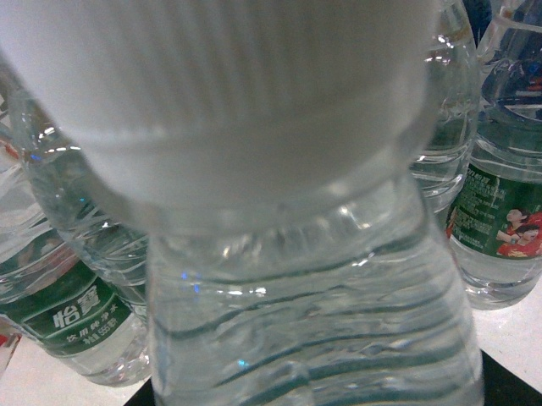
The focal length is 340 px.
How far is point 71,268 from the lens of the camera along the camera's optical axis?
0.542ft

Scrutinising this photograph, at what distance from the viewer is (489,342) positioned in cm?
21.7

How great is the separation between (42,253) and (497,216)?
0.727 ft

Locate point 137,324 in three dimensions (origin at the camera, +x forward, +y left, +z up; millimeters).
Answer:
(208, 86, -70)

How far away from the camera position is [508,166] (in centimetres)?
15.4

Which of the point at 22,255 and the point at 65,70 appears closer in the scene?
the point at 22,255

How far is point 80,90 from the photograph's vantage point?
19.3cm

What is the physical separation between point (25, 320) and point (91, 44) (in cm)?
14.7

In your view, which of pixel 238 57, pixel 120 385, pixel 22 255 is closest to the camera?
pixel 22 255

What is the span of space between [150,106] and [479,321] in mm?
255

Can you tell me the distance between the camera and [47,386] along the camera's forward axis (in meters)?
0.252

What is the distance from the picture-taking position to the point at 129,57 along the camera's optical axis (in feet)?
0.601

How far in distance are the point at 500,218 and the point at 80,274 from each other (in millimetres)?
215

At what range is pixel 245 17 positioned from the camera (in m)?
0.179

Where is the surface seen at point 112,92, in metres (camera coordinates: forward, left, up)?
(0.198, 0.097, 0.070)

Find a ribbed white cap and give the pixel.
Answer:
(246,94)

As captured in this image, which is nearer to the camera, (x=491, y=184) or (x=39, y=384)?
(x=491, y=184)

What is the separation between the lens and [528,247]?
178 mm
